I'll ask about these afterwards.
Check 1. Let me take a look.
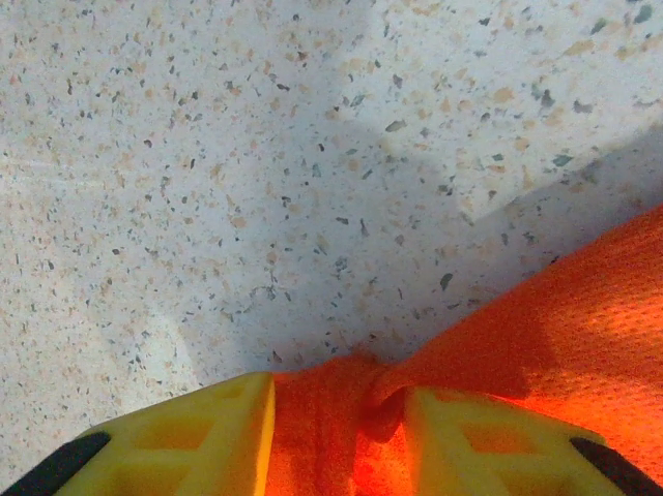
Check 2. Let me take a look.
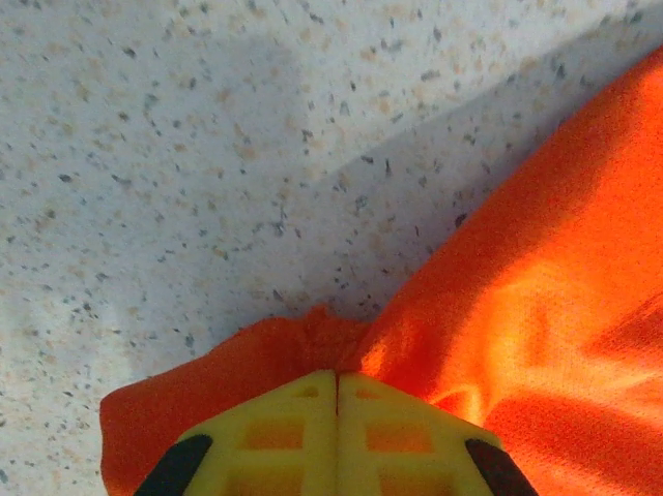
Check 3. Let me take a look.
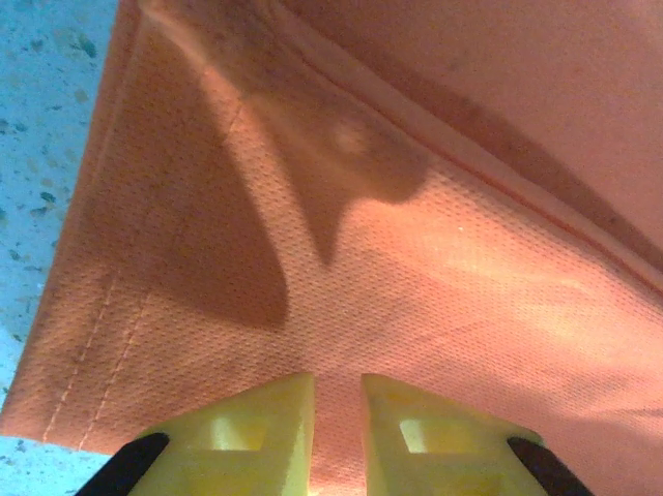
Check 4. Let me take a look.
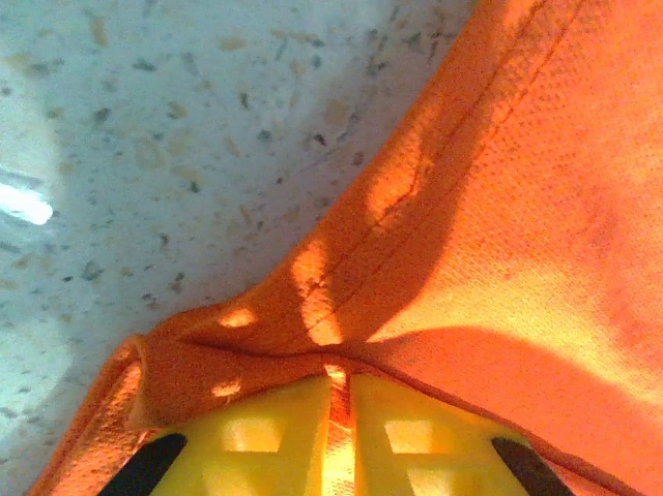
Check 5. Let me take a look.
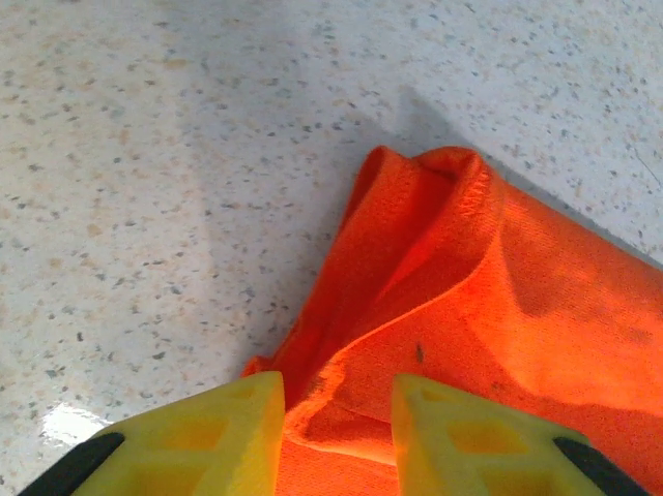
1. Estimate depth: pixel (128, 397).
0.152 metres.
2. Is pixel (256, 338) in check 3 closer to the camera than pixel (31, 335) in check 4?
No.
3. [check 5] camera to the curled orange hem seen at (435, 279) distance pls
0.141 metres.
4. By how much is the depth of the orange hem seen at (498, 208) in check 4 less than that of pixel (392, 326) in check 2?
0.023 metres.
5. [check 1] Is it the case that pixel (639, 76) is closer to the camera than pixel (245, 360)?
Yes.
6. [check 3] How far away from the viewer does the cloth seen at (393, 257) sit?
0.099 metres.
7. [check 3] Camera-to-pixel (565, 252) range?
0.099 metres.
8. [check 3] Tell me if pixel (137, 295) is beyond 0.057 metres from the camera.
Yes.
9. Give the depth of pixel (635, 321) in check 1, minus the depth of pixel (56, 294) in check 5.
-0.070 metres.
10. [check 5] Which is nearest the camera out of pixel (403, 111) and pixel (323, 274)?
Pixel (323, 274).
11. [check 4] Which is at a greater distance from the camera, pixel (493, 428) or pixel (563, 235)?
Pixel (563, 235).
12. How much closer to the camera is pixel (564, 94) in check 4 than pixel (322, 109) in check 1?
0.038 metres.
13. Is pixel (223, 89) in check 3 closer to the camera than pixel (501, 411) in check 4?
Yes.
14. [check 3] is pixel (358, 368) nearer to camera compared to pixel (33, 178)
No.
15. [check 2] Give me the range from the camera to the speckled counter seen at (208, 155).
0.120 metres.
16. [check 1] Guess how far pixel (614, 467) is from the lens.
0.056 metres.
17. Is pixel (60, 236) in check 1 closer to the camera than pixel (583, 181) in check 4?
No.
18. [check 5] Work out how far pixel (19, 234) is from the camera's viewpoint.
0.141 metres.
